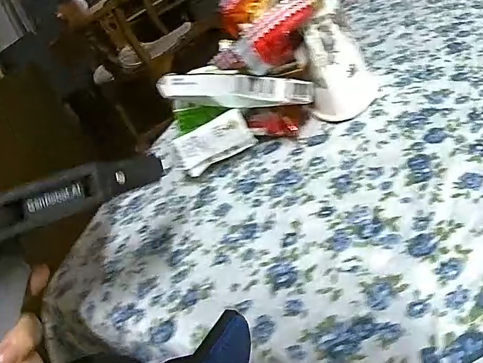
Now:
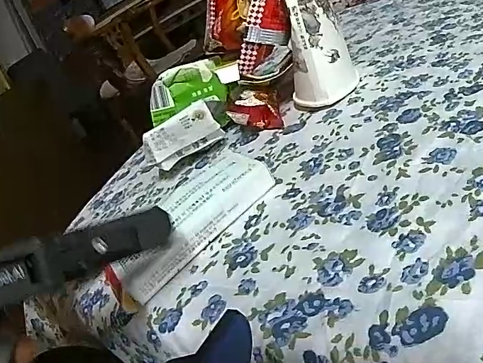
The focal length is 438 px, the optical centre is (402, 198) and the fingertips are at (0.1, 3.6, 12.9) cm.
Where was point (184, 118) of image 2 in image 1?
[216, 128]
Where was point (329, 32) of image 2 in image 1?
[345, 48]
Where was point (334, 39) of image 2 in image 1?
[351, 54]
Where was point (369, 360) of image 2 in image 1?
out of view
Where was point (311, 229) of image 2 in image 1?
[351, 251]
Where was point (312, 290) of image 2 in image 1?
[362, 314]
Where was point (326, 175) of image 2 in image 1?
[359, 194]
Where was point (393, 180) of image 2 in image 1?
[427, 204]
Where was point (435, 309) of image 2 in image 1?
[479, 334]
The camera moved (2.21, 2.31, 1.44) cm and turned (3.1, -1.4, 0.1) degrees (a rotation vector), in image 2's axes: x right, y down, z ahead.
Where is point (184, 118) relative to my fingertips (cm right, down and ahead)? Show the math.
Same point in image 1: (216, 128)
Lens distortion: too large to triangulate
Depth by eye ≈ 26.9 cm
Right of the camera ≈ -14.9 cm
Down from the camera ≈ -5.4 cm
Offset = (right, down, depth) − fingertips = (-14.9, -5.4, 26.9) − (0.1, 3.6, 12.9) = (-15.0, -9.0, 14.0) cm
If I closed now, would that point be between the fingertips? no
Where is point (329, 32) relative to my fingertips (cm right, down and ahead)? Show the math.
Same point in image 1: (345, 48)
Lens distortion: large, but it mostly cancels out here
Corrected for the turn = (345, 48) rotated by (-3.1, 1.4, -0.1) degrees = (356, 74)
Shift in y = 74 − 32 = 42 px
Pixels from centre = 74 − 198 = -124 px
Depth = (focal length × move down − pixels from centre × move ahead) / shift = (438 × 2.31 − (-124) × 1.44) / 42 = (1011.78 − (-178.56)) / 42 = 1190.34 / 42 = 28.3 cm
Right of the camera ≈ -5.0 cm
Down from the camera ≈ -11.4 cm
Offset = (right, down, depth) − fingertips = (-5.0, -11.4, 28.3) − (0.1, 3.6, 12.9) = (-5.1, -15.0, 15.4) cm
If I closed now, would that point be between the fingertips? no
